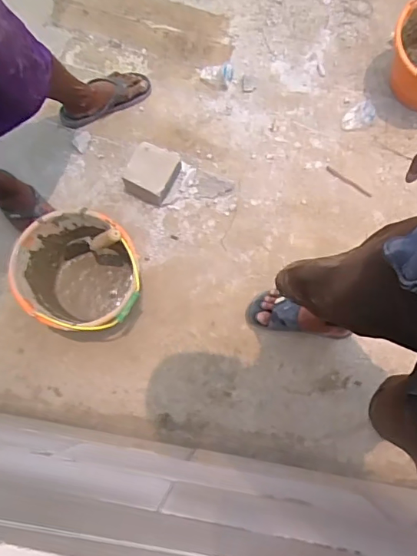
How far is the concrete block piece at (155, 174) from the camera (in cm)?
135.9
